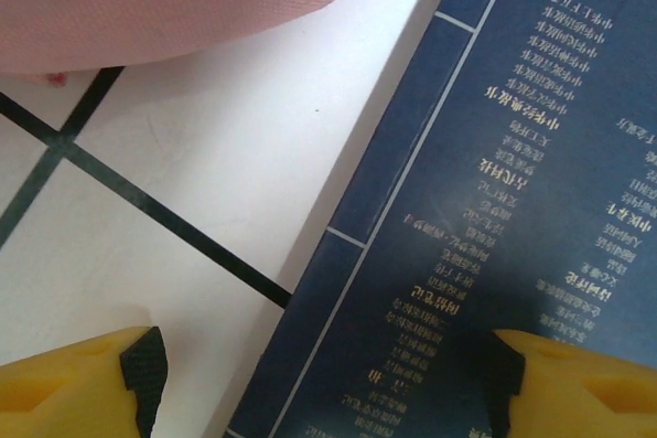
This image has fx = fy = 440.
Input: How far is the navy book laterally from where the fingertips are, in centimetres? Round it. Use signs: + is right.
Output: 4
